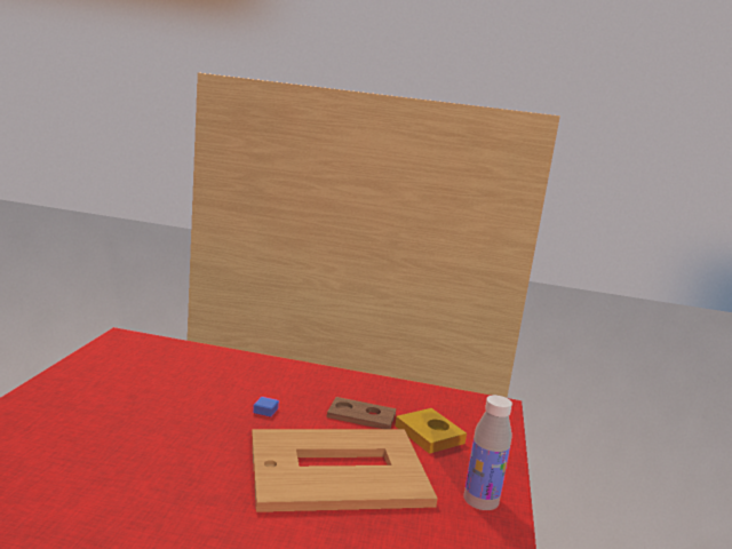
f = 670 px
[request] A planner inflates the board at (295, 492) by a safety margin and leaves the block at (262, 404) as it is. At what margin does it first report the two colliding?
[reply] ~0.056 m
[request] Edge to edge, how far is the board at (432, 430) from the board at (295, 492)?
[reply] ~0.008 m
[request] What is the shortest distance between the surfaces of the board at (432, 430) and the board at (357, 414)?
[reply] ~0.006 m
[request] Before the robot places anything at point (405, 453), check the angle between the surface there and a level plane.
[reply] ~0°
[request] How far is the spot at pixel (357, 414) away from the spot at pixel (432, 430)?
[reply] ~0.116 m
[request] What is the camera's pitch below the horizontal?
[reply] ~16°
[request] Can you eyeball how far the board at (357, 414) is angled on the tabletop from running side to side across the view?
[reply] ~12°
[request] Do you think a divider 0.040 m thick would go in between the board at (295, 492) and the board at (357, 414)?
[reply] No
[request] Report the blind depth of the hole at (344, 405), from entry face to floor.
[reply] ~0.006 m
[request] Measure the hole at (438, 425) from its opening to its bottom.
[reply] ~0.012 m
